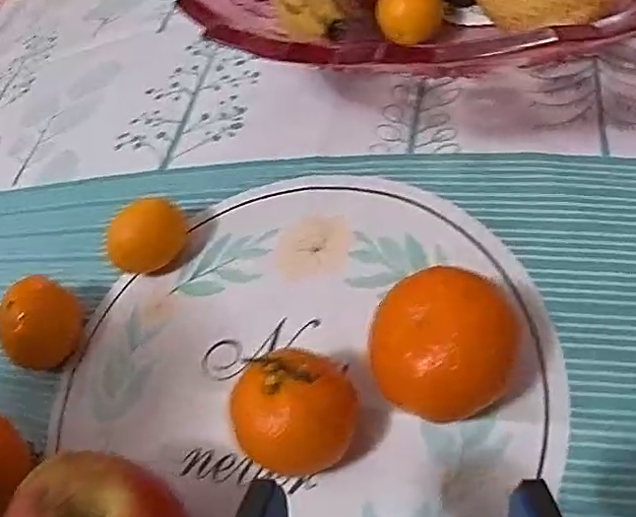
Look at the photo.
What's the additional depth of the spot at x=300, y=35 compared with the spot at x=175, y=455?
0.045m

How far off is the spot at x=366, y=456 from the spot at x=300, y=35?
0.177m

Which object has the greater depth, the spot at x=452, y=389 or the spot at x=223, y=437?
the spot at x=223, y=437

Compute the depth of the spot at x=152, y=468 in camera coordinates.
0.209m

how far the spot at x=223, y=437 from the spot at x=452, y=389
0.089m

